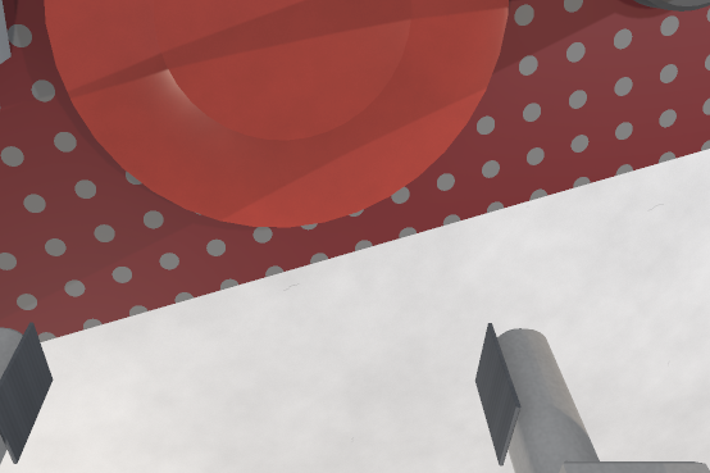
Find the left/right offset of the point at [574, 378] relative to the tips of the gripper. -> 21.9 cm to the right.
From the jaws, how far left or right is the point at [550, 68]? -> 15.6 cm to the right.
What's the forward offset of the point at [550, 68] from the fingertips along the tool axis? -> 25.2 cm.
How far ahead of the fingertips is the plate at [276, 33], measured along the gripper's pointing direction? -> 22.7 cm.
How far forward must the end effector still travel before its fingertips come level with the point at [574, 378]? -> 22.1 cm.
